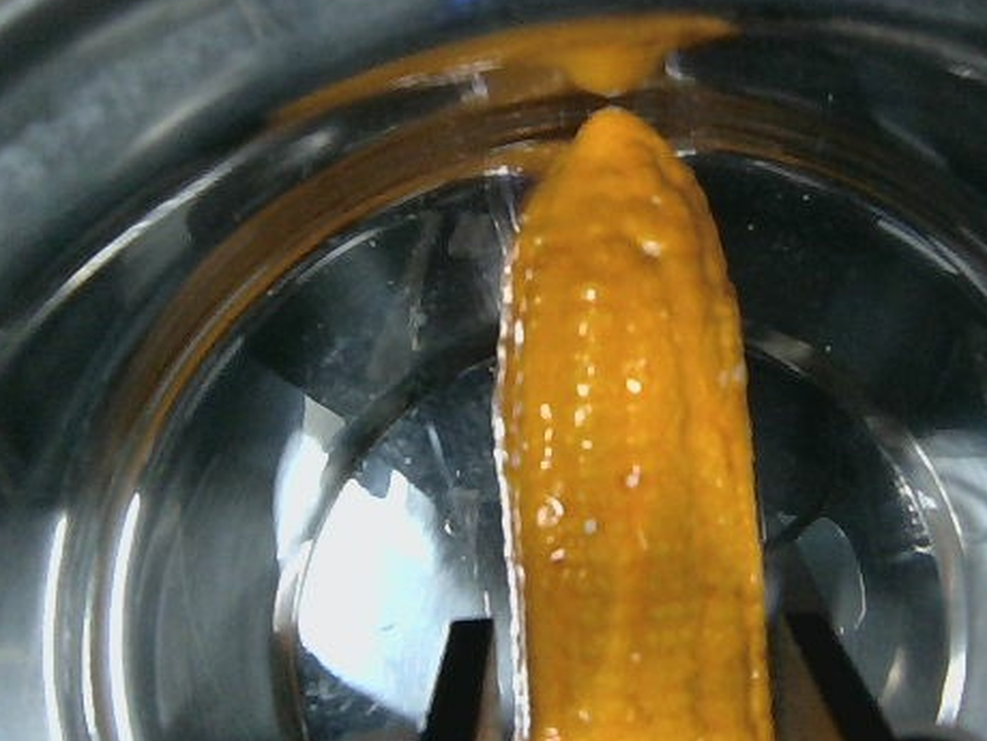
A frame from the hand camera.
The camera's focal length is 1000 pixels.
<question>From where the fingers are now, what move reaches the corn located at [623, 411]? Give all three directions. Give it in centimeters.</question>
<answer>0.3cm left / 4.5cm up / 0.5cm back</answer>
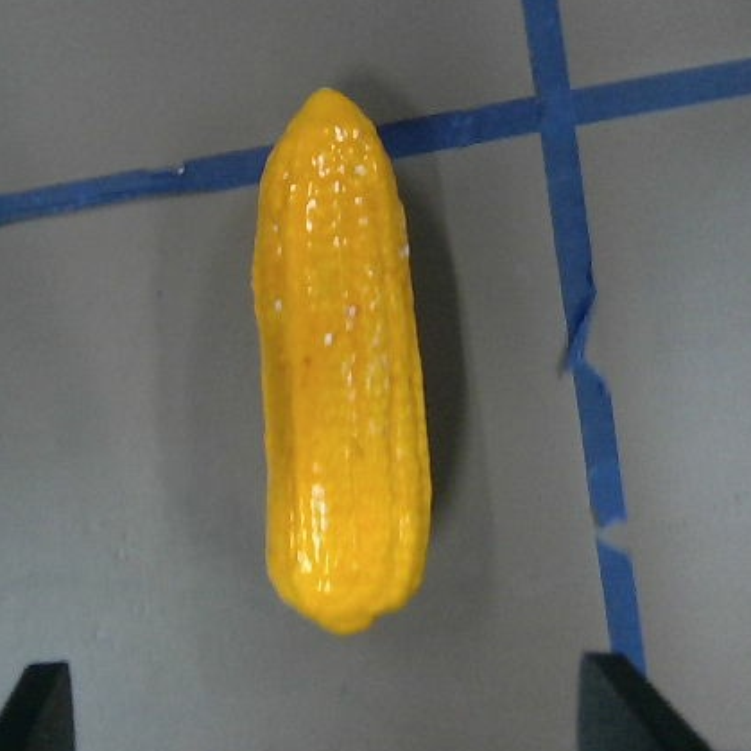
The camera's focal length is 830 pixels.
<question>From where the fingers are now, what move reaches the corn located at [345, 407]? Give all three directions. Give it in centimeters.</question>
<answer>0.8cm right / 4.7cm up / 4.2cm forward</answer>
